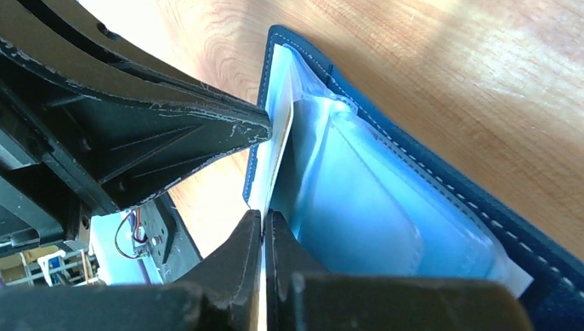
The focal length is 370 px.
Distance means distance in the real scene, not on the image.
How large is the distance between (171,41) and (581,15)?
0.24 metres

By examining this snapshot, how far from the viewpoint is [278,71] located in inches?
6.70

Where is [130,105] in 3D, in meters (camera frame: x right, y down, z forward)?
(-0.058, -0.021, 0.126)

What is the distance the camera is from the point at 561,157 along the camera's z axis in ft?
0.32

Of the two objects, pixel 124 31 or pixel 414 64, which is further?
pixel 124 31

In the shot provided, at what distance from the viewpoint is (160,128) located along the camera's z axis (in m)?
0.15

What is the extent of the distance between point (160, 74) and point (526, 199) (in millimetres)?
132

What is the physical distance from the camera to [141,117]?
0.460ft

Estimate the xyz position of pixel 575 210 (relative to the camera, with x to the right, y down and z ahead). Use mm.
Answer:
(72, 12, 98)

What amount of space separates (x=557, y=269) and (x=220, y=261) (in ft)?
0.28

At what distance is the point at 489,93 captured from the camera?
10.8 centimetres

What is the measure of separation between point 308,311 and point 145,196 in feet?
0.48

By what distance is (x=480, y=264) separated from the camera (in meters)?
0.11

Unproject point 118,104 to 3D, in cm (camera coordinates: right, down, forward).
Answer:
(-6.1, -2.1, 12.3)

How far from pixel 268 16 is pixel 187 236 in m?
0.21

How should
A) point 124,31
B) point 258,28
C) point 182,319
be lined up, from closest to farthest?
point 182,319 < point 258,28 < point 124,31

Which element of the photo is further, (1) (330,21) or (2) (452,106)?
(1) (330,21)

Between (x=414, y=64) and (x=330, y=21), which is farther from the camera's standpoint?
(x=330, y=21)

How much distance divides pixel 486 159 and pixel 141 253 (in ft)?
1.31

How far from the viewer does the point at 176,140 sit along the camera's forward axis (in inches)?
5.97

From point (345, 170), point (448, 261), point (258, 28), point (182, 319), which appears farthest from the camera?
point (258, 28)

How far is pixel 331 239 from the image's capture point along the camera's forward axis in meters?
0.14

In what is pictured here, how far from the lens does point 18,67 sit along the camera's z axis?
10.4 centimetres
